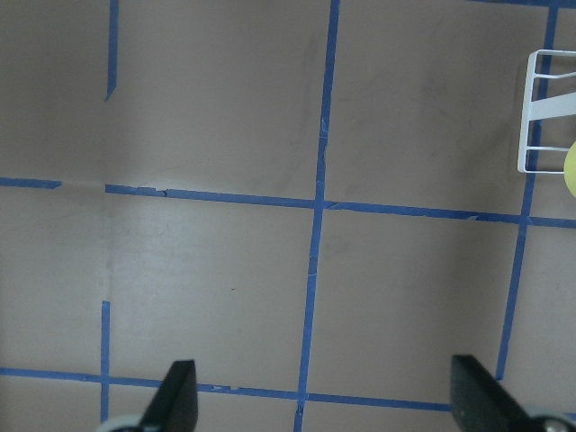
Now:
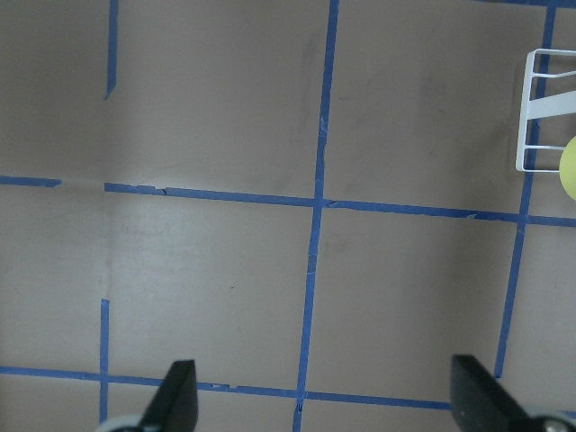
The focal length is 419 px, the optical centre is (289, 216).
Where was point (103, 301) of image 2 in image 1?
[104, 302]
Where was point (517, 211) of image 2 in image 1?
[518, 213]
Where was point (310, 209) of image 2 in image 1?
[311, 210]
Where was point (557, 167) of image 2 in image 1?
[560, 169]
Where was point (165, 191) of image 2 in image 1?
[165, 192]
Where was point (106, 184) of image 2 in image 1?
[107, 186]
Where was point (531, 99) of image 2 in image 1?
[533, 100]
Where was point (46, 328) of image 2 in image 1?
[47, 330]
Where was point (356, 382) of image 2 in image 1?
[357, 384]
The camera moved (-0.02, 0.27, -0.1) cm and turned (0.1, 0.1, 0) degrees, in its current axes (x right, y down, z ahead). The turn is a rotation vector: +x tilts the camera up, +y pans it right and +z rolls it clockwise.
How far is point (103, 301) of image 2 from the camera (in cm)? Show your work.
Same point in image 1: (104, 302)
Lens distortion: small
Corrected for the turn = (104, 302) rotated by (-0.1, -0.1, 0) degrees = (103, 303)
Disparity in y = 303 - 301 = 2 px, too small to triangulate
Depth by eye ~ 50.8 cm
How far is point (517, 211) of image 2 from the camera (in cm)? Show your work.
Same point in image 1: (518, 213)
Lens distortion: small
Corrected for the turn = (518, 213) rotated by (-0.1, -0.1, 0) degrees = (517, 214)
Disparity in y = 214 - 211 = 3 px, too small to triangulate
Depth by eye ~ 48.2 cm
